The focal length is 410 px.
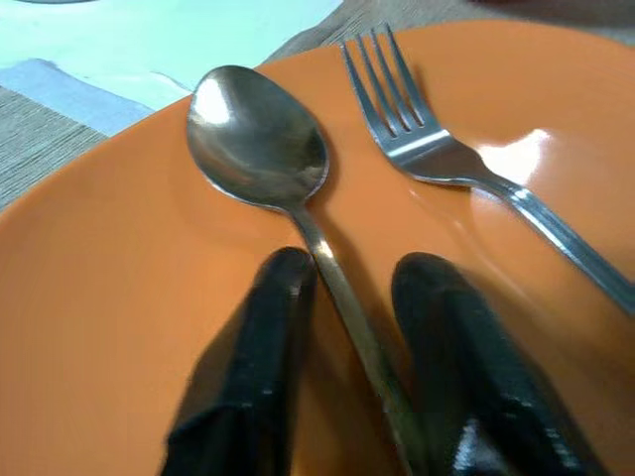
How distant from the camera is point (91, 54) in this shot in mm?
183

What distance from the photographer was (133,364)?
0.291 ft

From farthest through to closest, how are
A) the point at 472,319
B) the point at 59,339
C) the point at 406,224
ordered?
the point at 406,224 > the point at 59,339 > the point at 472,319

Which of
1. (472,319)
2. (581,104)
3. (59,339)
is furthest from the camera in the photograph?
(581,104)

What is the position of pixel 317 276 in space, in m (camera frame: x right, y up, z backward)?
(-0.001, -0.009, -0.102)

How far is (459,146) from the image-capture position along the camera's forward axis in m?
0.127

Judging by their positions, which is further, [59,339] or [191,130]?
[191,130]

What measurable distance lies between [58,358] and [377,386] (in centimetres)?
7.0

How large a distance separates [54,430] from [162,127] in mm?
88

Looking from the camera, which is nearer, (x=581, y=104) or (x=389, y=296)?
(x=389, y=296)

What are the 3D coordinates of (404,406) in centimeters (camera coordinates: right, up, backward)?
(1.7, -3.5, -8.4)

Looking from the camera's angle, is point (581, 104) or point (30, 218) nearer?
point (30, 218)

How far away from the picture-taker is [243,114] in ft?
0.403

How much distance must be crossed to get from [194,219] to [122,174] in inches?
1.06

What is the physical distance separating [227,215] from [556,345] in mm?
90

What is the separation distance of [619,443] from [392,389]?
1.85 inches

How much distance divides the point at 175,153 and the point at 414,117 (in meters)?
0.078

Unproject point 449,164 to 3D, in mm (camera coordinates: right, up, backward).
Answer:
(39, 23, -123)

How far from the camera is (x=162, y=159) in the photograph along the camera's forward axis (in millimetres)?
121

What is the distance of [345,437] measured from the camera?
8.2 cm

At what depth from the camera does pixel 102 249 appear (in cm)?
10.3

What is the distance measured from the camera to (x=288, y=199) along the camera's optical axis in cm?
11.6

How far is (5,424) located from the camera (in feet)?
0.255
